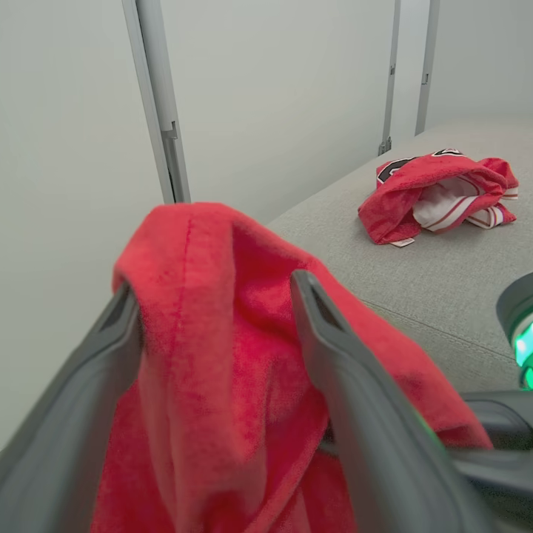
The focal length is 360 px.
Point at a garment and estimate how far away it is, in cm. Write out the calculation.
Position in the image: (441, 189)
Opposite edges: (430, 154), (444, 231)
Span in the image = √((444 − 430)² + (231 − 154)²) = 78 px
Real span ≈ 9.7 cm
Depth = focal length × real span ÷ span in the image = 360 × 9.7 ÷ 78 = 44.8 cm
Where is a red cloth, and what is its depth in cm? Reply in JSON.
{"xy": [214, 465], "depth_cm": 8.6}
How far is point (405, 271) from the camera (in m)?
0.434
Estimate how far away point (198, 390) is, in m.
0.086
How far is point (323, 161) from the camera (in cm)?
116.1
